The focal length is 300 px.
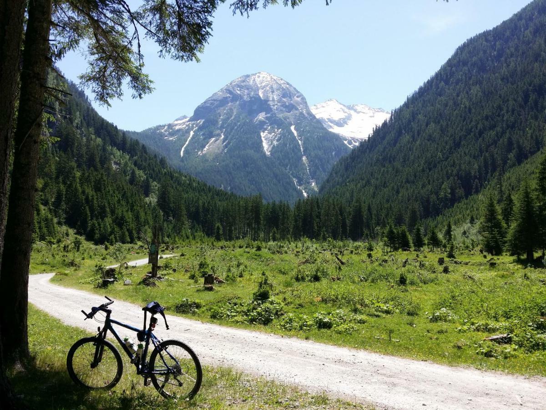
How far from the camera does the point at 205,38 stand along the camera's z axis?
369 inches

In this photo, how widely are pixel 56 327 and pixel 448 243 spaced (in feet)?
225

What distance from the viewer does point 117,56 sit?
9.60 metres

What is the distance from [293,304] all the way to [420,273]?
16.9 m

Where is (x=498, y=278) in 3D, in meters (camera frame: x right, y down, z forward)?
(19.49, 6.31, 26.22)

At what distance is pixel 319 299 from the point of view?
17125 millimetres

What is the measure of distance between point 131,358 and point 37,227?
271 feet

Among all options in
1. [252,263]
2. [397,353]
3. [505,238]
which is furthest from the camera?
[505,238]

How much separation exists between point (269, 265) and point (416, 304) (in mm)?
21848

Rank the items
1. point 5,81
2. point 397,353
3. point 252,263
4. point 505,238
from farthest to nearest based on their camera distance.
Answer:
1. point 505,238
2. point 252,263
3. point 397,353
4. point 5,81

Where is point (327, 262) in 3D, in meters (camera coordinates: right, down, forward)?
(6.47, 6.74, 35.78)

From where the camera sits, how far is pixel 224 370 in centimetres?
830

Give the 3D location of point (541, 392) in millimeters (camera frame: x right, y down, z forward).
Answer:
(6501, 4541, 7340)

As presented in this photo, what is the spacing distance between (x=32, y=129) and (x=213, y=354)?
27.0ft

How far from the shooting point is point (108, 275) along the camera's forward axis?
26.5m

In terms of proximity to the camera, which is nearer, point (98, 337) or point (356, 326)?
point (98, 337)

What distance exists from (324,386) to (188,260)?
113 ft

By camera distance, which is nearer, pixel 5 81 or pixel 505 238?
pixel 5 81

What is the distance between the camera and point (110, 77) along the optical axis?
10.3m

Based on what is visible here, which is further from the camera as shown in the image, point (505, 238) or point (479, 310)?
point (505, 238)

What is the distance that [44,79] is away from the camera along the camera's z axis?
293 inches

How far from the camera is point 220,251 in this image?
180 ft

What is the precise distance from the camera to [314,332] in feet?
42.1
